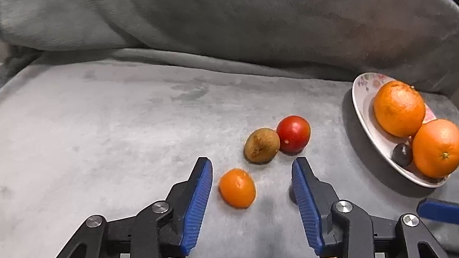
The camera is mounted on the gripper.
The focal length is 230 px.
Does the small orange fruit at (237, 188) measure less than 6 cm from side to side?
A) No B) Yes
B)
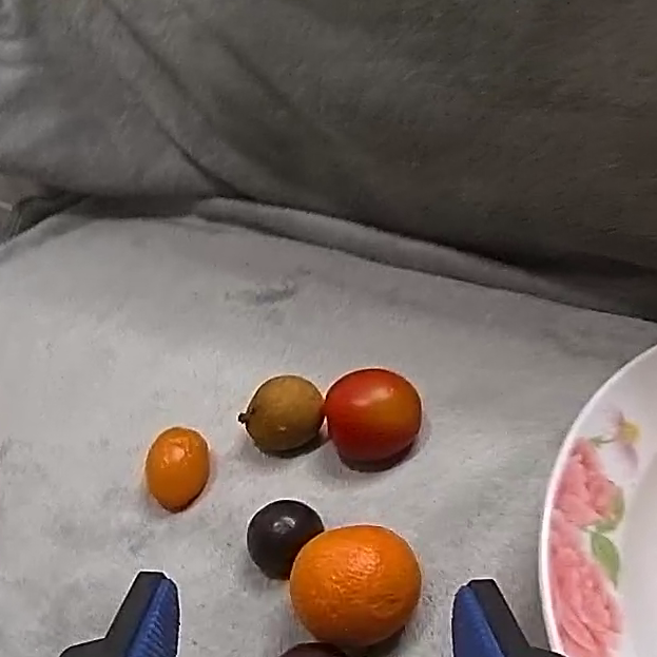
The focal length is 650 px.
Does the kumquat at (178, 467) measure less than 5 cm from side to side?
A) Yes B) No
A)
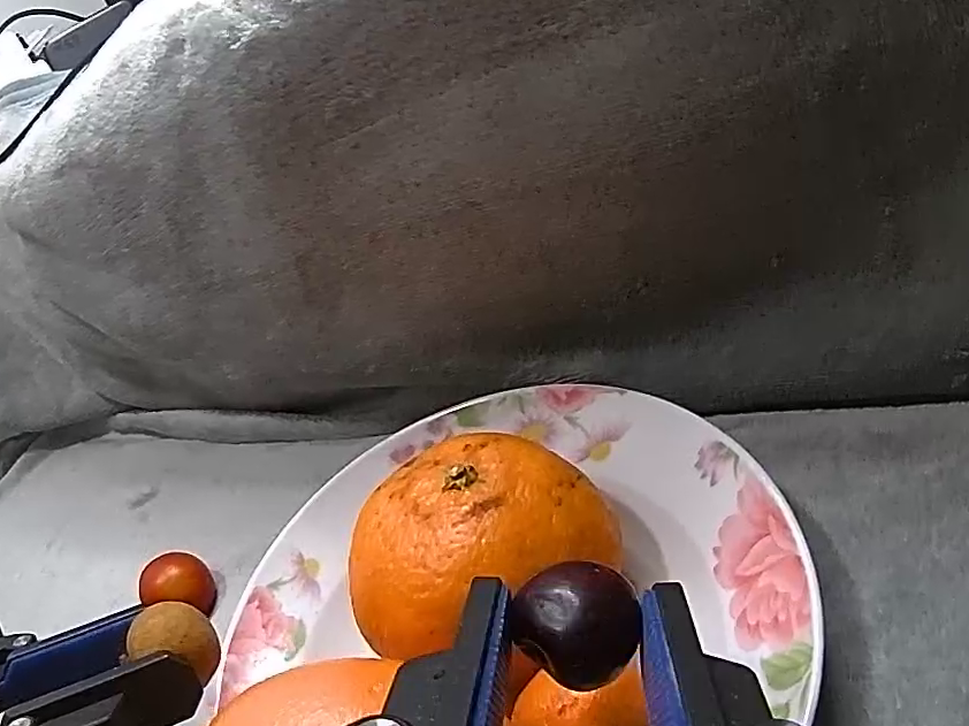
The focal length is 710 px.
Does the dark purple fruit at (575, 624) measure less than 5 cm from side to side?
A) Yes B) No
A)
